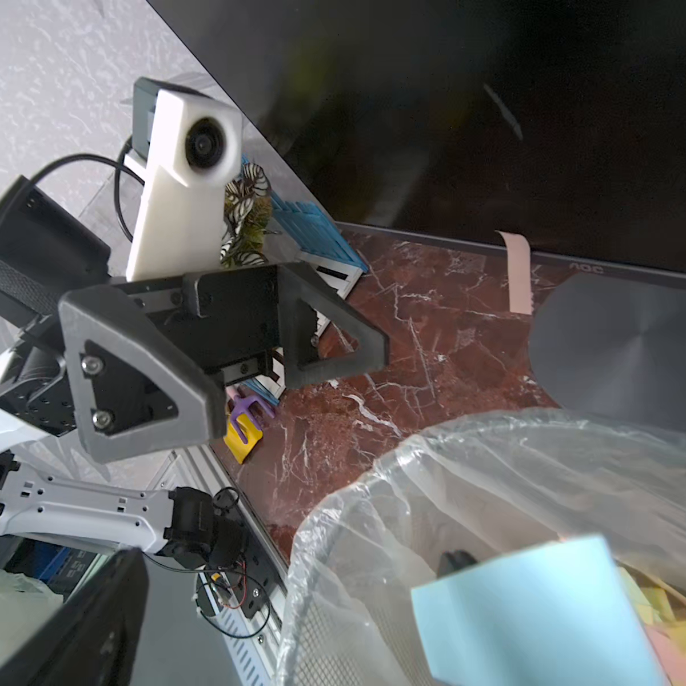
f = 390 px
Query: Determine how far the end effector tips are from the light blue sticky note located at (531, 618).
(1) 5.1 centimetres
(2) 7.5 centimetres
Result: (1)
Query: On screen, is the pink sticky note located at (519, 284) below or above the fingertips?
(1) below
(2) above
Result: (2)
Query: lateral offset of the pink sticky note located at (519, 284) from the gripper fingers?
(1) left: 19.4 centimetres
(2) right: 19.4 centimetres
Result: (2)
